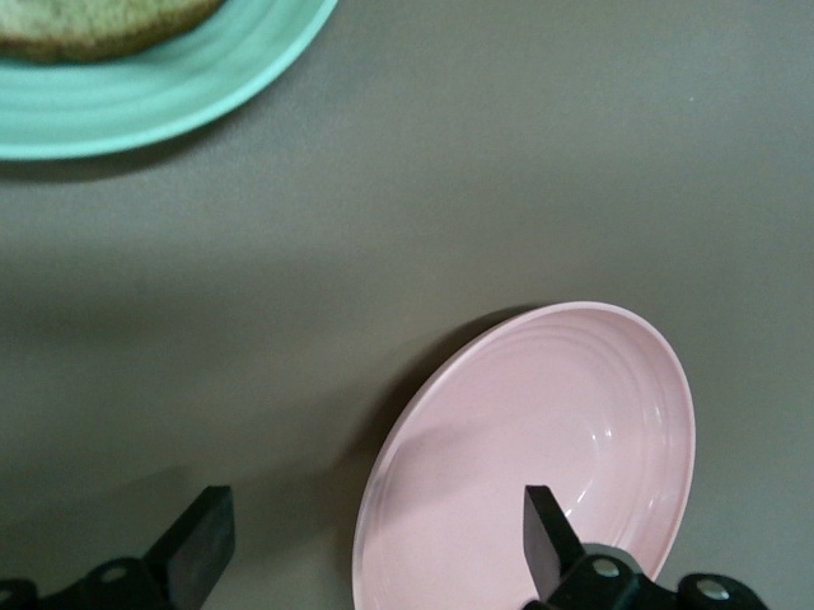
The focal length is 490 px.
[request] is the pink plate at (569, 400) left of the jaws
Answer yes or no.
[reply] no
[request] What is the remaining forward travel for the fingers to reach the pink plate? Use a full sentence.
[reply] The forward distance from the fingertips along the approach axis to the pink plate is 0.084 m.
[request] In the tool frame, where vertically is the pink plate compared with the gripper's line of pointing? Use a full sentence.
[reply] Seen from the wrist camera, the pink plate sits off the gripper axis vertically, at 0.009 m up.
